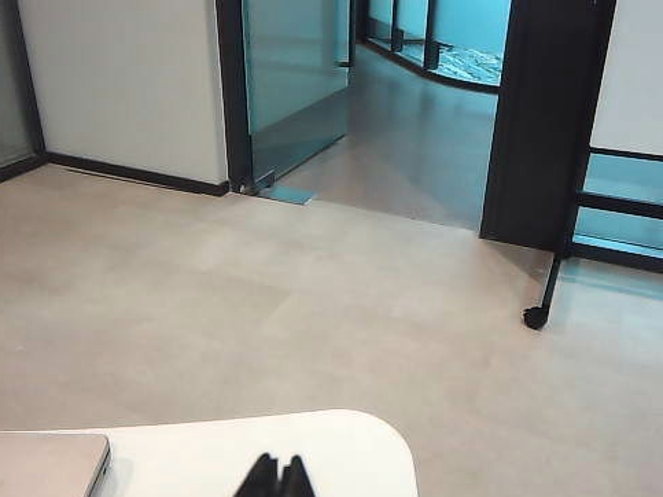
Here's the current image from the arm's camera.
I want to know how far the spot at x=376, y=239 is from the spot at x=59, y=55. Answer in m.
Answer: 1.60 m
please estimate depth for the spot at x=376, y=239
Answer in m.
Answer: 2.30 m
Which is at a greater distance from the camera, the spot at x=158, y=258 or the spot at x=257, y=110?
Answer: the spot at x=257, y=110
